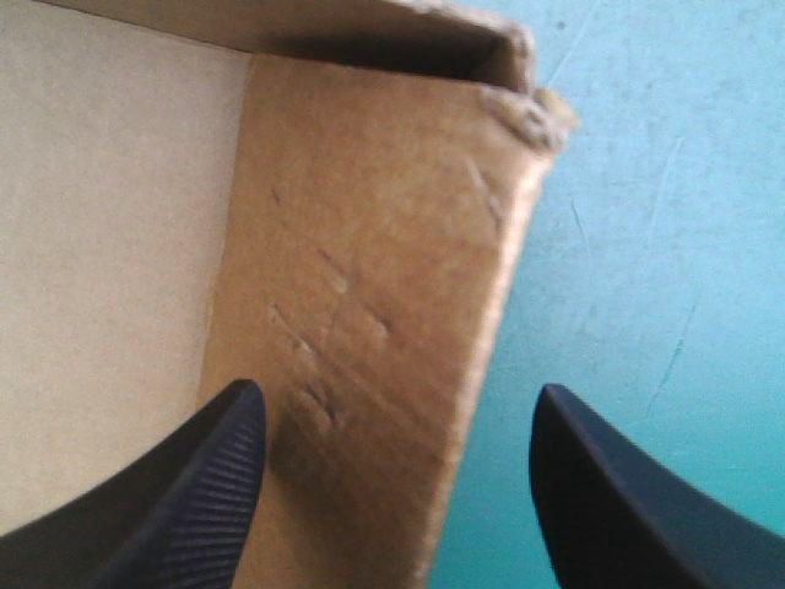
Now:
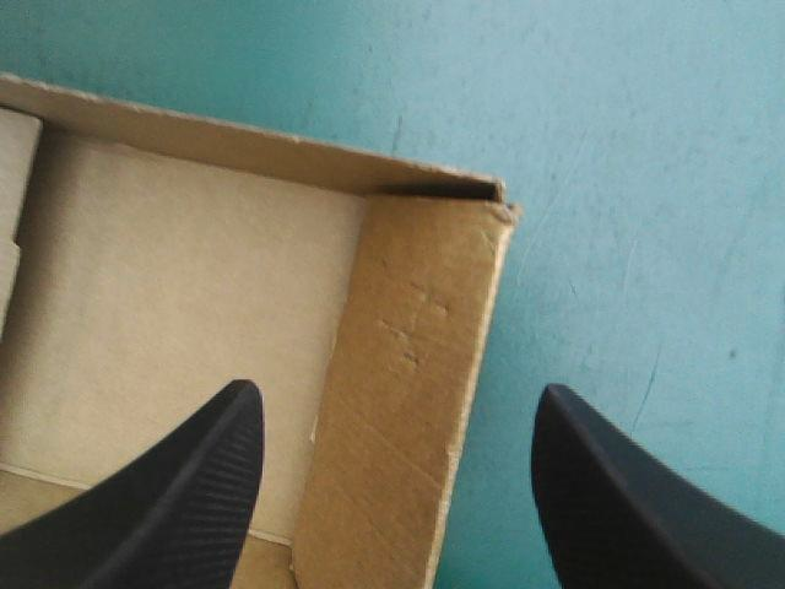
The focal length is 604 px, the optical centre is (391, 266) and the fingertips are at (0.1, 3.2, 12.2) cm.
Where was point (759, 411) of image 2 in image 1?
out of view
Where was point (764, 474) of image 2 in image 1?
out of view
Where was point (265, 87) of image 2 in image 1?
out of view
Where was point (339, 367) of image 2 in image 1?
[214, 360]
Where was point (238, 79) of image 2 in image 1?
out of view
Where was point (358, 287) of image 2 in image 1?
[238, 230]
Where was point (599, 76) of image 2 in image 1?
out of view
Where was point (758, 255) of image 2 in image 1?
out of view
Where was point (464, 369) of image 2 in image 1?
[421, 480]
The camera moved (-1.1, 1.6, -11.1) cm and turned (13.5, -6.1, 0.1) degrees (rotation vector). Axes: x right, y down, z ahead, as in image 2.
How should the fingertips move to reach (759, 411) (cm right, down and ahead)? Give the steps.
In image 1: out of view, so can't triangulate
Depth ≈ 27.5 cm
Right of the camera ≈ 16.6 cm
Down from the camera ≈ 6.6 cm
Offset = (right, down, depth) - fingertips = (16.6, 6.6, 27.5) - (0.1, 3.2, 12.2) = (16.5, 3.4, 15.3) cm
Between the fingers? no
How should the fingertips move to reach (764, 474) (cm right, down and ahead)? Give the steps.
In image 1: out of view, so can't triangulate
Depth ≈ 27.4 cm
Right of the camera ≈ 16.7 cm
Down from the camera ≈ 9.3 cm
Offset = (right, down, depth) - fingertips = (16.7, 9.3, 27.4) - (0.1, 3.2, 12.2) = (16.6, 6.1, 15.2) cm
Between the fingers? no
